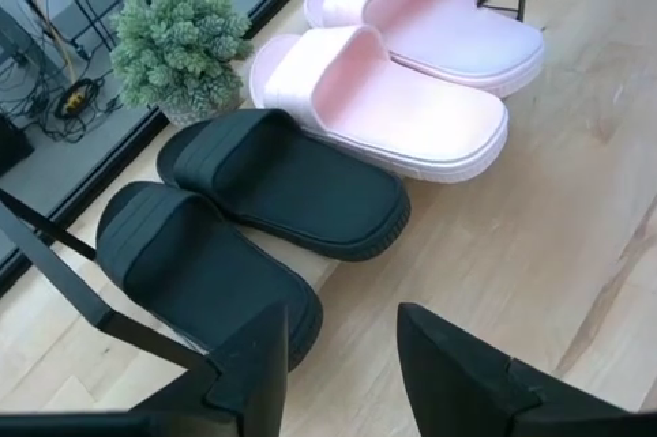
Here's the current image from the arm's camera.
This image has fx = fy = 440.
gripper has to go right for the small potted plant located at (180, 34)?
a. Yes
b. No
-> b
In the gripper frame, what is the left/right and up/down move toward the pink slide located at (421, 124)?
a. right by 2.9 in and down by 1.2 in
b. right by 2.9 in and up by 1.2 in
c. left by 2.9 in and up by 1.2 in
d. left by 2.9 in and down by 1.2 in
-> b
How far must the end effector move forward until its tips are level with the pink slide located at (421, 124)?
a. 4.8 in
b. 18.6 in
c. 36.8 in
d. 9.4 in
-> d
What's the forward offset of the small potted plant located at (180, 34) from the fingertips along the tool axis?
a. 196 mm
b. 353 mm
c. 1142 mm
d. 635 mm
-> b
